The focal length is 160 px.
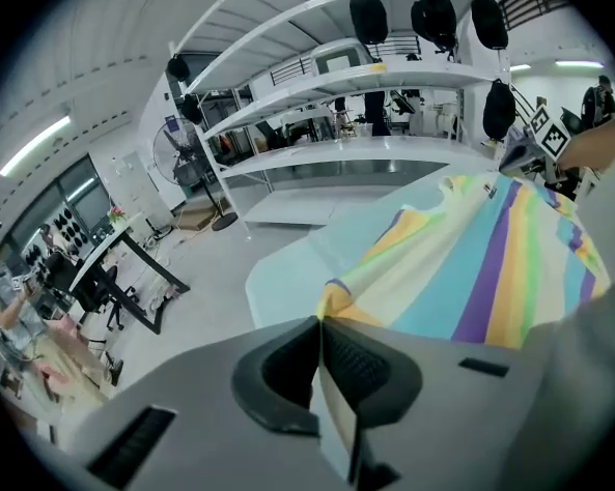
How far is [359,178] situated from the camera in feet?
4.562

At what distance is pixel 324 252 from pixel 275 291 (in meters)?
0.076

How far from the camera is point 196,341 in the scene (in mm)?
823

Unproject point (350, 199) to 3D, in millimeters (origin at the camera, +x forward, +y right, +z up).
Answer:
(1247, 354, 388)

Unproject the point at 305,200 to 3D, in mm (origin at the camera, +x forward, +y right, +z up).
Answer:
(1441, -22, 427)

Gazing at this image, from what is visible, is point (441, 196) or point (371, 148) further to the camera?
point (371, 148)

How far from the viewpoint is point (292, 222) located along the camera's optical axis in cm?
127.5

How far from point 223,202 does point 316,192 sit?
1.714 metres

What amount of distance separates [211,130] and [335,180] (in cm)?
120.1

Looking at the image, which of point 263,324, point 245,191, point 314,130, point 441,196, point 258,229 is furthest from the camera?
point 314,130

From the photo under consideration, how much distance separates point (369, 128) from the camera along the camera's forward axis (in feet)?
2.205

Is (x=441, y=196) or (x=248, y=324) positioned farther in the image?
(x=248, y=324)

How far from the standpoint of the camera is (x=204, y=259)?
1.482 metres

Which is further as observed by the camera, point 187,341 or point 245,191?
point 245,191

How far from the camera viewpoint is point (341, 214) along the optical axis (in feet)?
3.650

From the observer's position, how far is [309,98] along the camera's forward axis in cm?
94.0

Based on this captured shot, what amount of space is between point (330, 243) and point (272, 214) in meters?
1.282

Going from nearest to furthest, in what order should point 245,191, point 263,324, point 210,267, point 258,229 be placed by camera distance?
1. point 263,324
2. point 210,267
3. point 258,229
4. point 245,191

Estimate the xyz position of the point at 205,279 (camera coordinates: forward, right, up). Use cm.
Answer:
(125.4, -90.6, -30.2)

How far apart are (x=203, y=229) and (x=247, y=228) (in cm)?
98.1

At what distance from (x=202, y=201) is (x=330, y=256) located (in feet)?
10.578

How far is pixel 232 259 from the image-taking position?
1.359 m

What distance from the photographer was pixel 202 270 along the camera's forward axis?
1352mm
